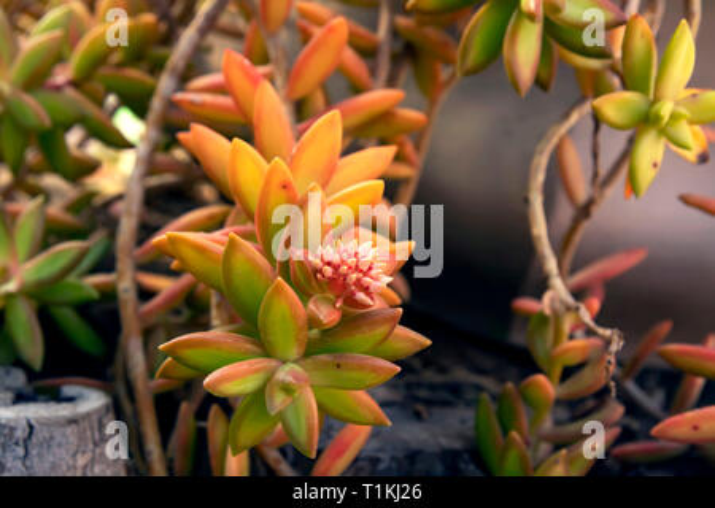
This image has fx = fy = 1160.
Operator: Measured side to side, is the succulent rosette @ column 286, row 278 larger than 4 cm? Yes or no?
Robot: yes
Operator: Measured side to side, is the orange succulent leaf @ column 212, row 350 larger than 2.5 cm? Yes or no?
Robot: no
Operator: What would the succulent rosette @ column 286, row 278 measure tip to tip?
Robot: 12.0 cm
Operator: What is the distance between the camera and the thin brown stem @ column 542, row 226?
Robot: 41.0 cm
